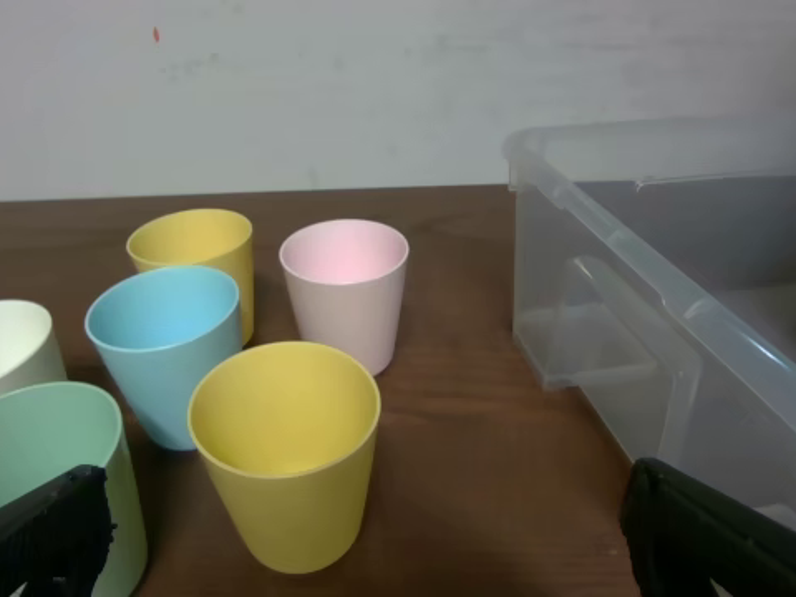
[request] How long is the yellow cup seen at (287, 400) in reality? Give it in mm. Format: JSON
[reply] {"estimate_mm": 97}
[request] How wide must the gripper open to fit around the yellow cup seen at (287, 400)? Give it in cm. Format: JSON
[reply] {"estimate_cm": 6.8}
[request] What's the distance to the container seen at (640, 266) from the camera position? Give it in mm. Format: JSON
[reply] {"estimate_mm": 206}
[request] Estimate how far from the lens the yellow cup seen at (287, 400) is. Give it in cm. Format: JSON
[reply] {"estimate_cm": 25.2}
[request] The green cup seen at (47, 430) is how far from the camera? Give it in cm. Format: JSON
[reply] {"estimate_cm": 23.3}
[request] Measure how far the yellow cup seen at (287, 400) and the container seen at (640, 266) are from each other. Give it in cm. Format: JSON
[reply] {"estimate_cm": 16.0}
